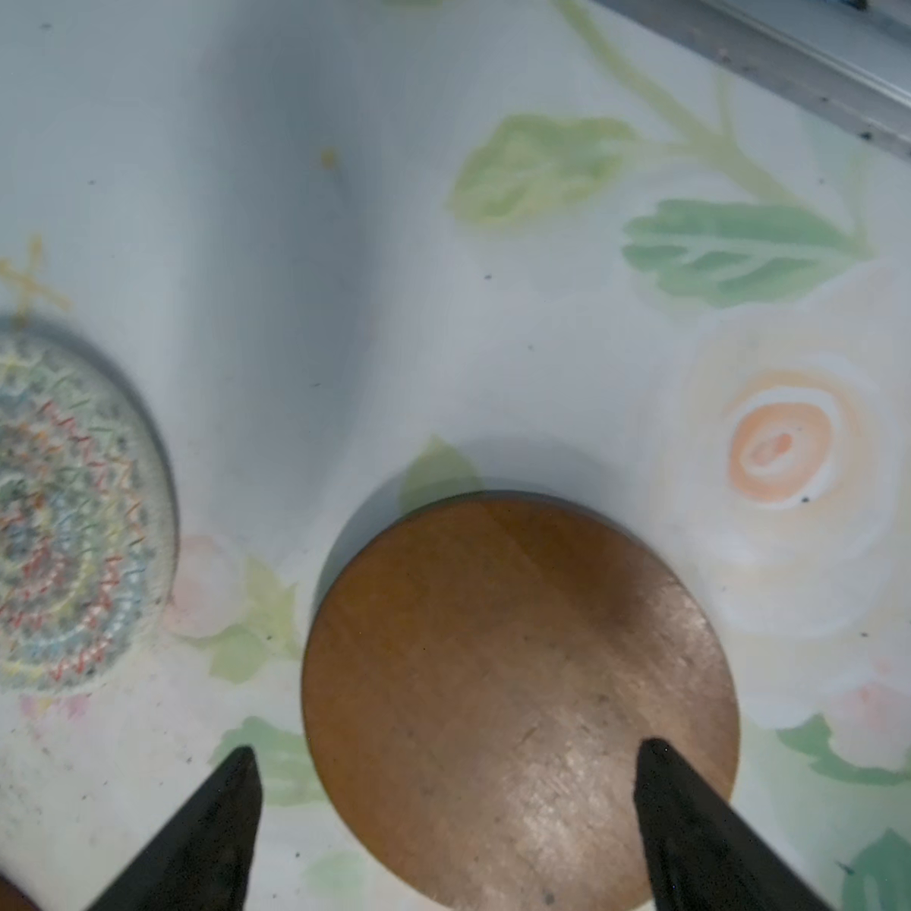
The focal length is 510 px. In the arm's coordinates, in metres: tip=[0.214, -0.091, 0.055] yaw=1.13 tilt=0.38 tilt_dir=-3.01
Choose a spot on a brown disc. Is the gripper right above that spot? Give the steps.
Brown disc: at (514, 647)
Where the gripper would land: (468, 668)
Gap right in the image ~ 0.011 m
Gap up in the image ~ 0.006 m
Image right, in the arm's axes = (cos(yaw), sin(yaw)) = (cos(1.13), sin(1.13)) = (0.427, 0.904)
Image up, in the arm's axes = (-sin(yaw), cos(yaw)) = (-0.904, 0.427)
Move = gap right * image right + gap up * image up = 0.011 * (0.427, 0.904) + 0.006 * (-0.904, 0.427) = (-0.001, 0.013) m
Goal = tip + move = (0.214, -0.091) + (-0.001, 0.013) = (0.213, -0.078) m
Distance to move = sqrt((-0.001)**2 + 0.013**2) = 0.013 m
Lined up (within 0.02 m)? 0.013 < 0.02, so yes
